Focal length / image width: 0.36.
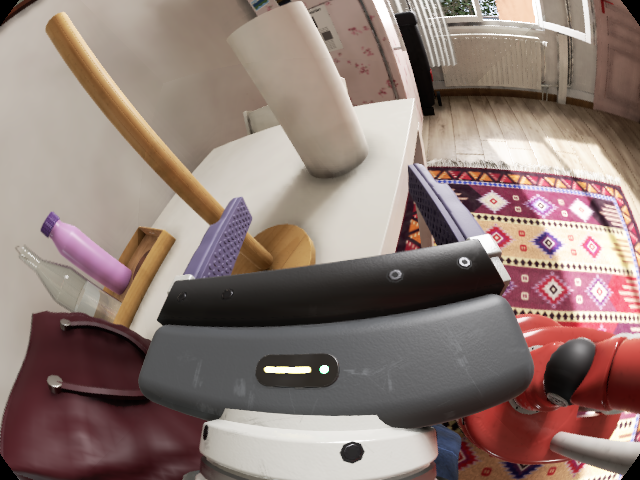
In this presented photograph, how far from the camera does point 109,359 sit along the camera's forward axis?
153 mm

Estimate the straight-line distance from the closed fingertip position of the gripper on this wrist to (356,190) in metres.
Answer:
0.16

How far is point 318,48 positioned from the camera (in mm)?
208

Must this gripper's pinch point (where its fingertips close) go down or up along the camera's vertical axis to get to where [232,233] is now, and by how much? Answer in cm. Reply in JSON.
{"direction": "down", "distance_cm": 2.8}

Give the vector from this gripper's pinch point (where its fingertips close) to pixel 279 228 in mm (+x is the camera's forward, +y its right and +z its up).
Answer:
(151, -56, -17)

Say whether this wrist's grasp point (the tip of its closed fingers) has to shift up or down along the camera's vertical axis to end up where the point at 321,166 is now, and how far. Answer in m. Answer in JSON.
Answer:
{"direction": "up", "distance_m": 0.075}

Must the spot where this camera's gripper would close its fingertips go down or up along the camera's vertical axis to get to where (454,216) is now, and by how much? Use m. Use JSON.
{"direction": "down", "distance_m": 0.022}

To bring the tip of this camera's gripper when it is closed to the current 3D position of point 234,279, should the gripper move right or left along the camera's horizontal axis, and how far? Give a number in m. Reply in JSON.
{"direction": "left", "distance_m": 0.031}

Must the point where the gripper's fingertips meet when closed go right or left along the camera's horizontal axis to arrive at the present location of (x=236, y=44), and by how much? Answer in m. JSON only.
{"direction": "left", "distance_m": 0.100}

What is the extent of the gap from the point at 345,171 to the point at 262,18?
237 millimetres

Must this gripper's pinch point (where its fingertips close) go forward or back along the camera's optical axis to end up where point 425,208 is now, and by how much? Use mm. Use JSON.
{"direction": "back", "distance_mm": 36}

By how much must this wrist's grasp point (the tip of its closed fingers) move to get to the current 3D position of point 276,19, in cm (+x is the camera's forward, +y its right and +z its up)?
(1.5, -4.9, 20.3)

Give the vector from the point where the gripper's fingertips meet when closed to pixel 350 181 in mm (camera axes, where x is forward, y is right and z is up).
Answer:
(166, 40, 50)

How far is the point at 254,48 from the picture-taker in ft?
0.62

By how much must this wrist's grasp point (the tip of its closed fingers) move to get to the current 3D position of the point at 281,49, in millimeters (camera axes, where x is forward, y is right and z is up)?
(43, -45, 177)

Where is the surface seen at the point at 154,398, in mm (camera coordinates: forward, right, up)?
(44, -48, -46)

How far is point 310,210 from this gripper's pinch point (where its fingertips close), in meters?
0.17

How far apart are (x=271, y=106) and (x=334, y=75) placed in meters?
0.09

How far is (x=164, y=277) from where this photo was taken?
39.5 centimetres

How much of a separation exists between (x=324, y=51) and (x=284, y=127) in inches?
4.68
